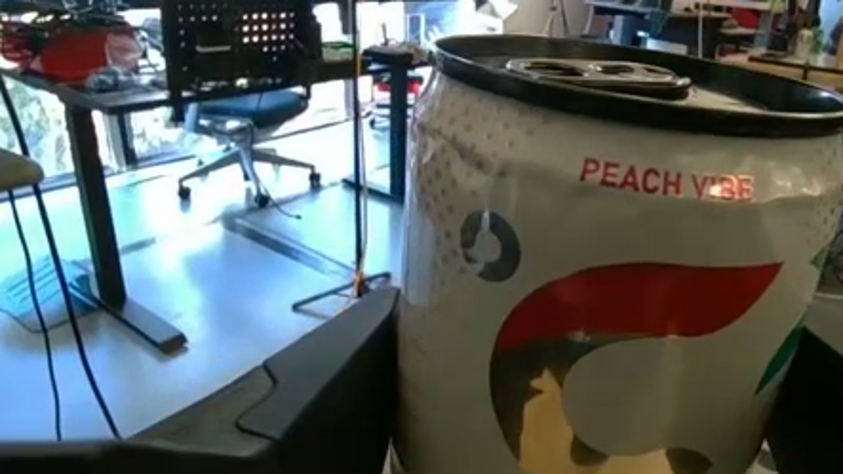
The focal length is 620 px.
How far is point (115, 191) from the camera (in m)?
2.969
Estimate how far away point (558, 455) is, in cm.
7.8
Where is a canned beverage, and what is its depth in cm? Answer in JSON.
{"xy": [627, 170], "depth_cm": 6.7}
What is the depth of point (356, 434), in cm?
8.1
